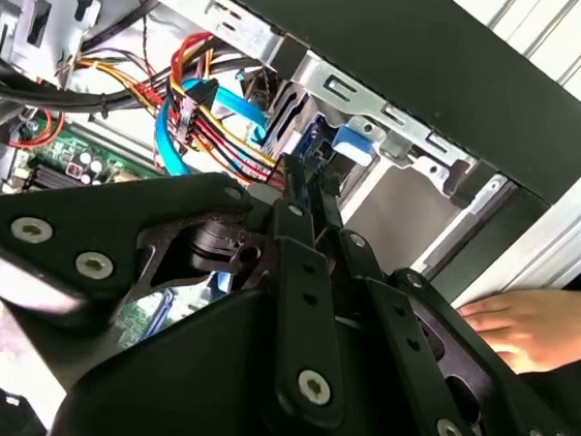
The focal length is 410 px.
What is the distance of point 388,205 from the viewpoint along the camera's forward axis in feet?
0.92

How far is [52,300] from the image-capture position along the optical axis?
6.4cm

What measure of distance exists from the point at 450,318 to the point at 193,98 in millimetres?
117

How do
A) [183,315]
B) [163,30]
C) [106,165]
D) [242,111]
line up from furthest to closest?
[183,315] > [106,165] > [163,30] > [242,111]

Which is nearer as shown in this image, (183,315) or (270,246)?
(270,246)

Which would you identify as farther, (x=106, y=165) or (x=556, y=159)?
(x=106, y=165)

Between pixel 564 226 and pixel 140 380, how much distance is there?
436mm

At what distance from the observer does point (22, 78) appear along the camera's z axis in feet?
0.68

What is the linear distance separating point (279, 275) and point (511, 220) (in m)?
0.13

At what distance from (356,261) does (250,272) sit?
0.03m

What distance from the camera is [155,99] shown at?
0.23m

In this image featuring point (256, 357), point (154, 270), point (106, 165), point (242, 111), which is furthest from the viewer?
point (106, 165)

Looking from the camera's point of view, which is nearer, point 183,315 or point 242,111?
point 242,111

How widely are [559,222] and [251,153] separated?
355 mm

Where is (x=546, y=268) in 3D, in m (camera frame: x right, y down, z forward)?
(0.258, 0.051, 0.417)

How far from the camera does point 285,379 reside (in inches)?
2.46

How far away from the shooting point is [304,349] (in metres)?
0.07

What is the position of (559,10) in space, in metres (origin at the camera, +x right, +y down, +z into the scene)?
(0.192, -0.148, 0.295)

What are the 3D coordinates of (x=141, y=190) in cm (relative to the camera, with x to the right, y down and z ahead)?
(-3.4, -0.6, 9.2)

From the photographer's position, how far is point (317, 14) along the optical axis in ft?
0.43

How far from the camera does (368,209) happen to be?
305 millimetres

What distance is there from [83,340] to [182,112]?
0.359 feet

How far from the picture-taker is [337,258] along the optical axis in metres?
0.12
